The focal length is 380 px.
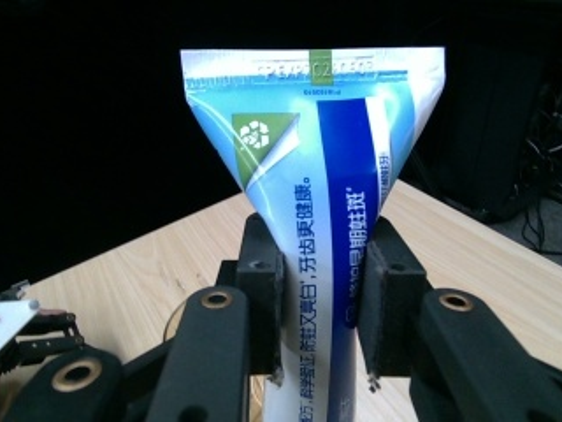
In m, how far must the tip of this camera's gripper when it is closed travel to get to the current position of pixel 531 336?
0.328

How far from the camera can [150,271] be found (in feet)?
1.492

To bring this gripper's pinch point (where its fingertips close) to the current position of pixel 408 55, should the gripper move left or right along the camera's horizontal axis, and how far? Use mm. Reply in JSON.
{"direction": "right", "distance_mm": 20}

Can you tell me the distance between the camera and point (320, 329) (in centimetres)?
8.8

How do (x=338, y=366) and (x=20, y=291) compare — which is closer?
(x=338, y=366)

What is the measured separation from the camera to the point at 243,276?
0.244ft

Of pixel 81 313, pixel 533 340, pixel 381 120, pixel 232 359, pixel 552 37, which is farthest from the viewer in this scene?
pixel 552 37

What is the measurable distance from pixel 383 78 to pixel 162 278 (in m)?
0.409

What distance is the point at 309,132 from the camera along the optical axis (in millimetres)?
81

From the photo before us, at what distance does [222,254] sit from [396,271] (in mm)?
405

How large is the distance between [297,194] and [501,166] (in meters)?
1.395

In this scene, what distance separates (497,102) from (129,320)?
3.997 ft

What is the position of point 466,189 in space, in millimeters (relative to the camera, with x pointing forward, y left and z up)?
(1403, -679, 81)

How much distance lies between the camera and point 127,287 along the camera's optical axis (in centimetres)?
43.9

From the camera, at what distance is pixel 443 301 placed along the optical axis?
0.069 metres

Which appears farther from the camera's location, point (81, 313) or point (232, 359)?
point (81, 313)

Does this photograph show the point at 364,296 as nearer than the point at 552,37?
Yes

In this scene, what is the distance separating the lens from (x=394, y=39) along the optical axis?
1185mm

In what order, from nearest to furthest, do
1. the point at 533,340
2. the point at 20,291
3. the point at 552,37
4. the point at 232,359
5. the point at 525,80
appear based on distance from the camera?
the point at 232,359 → the point at 533,340 → the point at 20,291 → the point at 552,37 → the point at 525,80

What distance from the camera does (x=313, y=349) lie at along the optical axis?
0.293ft

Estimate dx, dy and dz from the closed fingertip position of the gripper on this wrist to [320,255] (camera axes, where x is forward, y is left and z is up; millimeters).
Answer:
(-28, -1, -3)

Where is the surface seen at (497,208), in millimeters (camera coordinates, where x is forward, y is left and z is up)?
(1346, -763, 9)

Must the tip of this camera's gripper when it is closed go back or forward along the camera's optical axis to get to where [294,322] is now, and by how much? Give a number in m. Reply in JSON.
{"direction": "back", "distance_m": 0.025}

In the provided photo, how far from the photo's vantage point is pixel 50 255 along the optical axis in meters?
0.917

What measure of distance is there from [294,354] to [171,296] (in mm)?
357

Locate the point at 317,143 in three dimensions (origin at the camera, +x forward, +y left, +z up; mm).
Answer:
(81, -8, 14)

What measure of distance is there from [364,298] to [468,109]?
53.67 inches
